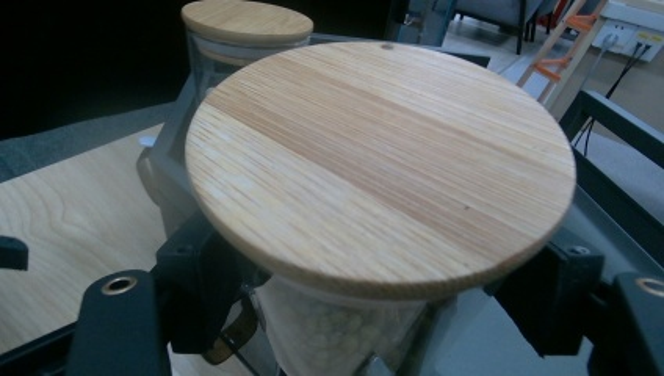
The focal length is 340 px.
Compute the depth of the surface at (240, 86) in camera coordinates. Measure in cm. The surface at (240, 86) sits about 8.8cm away.
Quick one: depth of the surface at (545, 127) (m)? About 0.075m from the camera.
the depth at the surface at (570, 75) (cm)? I'd estimate 125.9cm.
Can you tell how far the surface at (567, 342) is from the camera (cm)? About 7.3cm.
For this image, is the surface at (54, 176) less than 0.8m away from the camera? yes
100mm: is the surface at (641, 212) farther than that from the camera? yes
